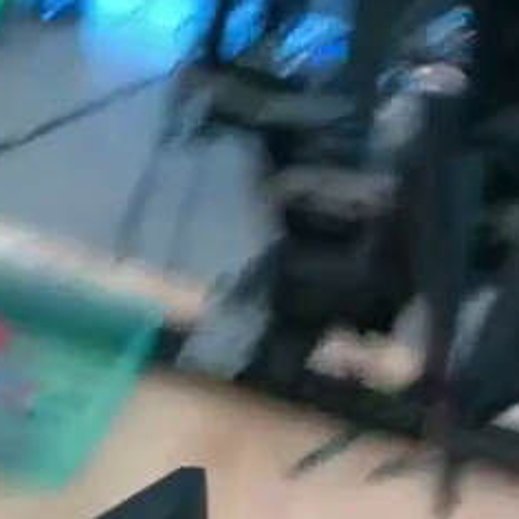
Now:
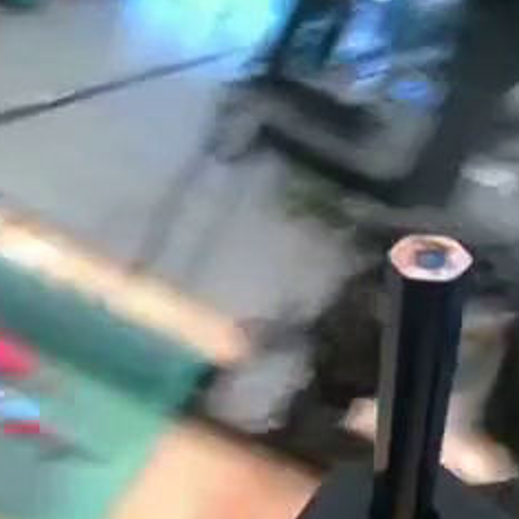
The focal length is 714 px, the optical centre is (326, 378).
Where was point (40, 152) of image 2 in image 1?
[20, 184]
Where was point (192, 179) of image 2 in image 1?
[171, 188]
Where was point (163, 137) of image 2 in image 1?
[138, 152]
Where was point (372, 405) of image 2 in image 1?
[332, 333]
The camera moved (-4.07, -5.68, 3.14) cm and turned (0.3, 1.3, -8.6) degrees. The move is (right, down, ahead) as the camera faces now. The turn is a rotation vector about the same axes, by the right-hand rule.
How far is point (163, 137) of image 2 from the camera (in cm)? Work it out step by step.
In image 1: (138, 152)
Lens distortion: small
Without the rotation = (138, 152) rotated by (-0.3, -1.3, 8.6) degrees = (157, 128)
Parallax in y = 128 - 137 = -9 px, too small to triangulate
Depth by eye ≈ 393.0 cm
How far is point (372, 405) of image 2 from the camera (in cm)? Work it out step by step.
In image 1: (332, 333)
Lens distortion: small
Without the rotation = (332, 333) rotated by (-0.3, -1.3, 8.6) degrees = (322, 337)
Parallax in y = 337 - 405 = -68 px
Pixels from centre = 337 - 378 = -41 px
Depth = (focal length × move down - pixels from centre × move ahead) / parallax = (714 × (-5.68) - (-41) × 3.14) / (-68) = (-4055.52 - (-128.74)) / (-68) = -3926.78 / (-68) = 57.7 cm
